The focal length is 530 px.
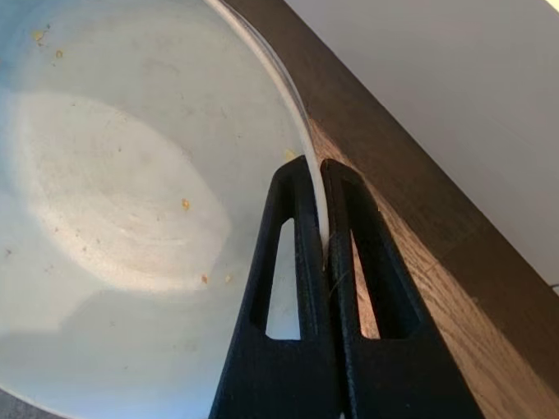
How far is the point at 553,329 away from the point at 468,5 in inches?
18.98

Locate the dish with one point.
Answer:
(59,166)

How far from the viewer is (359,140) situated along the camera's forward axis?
30.17 inches

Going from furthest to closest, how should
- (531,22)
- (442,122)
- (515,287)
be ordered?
1. (515,287)
2. (442,122)
3. (531,22)

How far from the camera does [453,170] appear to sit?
2.032 ft

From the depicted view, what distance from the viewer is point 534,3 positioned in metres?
0.361

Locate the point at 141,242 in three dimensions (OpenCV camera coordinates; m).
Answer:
(-0.050, 0.012, 0.191)

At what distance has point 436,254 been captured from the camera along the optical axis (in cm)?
72.6

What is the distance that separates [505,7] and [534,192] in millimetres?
197

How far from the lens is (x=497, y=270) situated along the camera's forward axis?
722mm

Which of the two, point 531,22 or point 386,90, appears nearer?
point 531,22

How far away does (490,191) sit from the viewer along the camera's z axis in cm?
57.8

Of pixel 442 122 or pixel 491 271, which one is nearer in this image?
pixel 442 122

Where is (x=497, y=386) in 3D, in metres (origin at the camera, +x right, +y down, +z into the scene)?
(0.280, 0.228, 0.690)

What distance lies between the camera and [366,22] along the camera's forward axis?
559 millimetres

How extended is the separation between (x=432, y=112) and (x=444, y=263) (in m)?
0.241

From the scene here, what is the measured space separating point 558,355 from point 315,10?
1.783 feet

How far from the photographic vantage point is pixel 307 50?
80.3 cm
